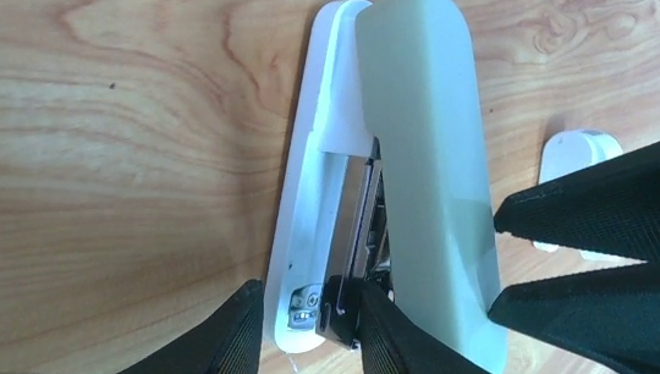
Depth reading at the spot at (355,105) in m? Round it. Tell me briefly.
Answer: 0.15 metres.
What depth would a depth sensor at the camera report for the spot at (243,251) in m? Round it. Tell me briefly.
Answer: Maybe 0.15 metres.
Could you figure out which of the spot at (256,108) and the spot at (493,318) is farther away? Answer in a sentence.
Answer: The spot at (256,108) sits farther back.
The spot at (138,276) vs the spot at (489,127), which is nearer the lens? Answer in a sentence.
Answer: The spot at (138,276) is closer to the camera.
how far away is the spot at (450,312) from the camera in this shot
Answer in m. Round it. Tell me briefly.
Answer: About 0.12 metres.
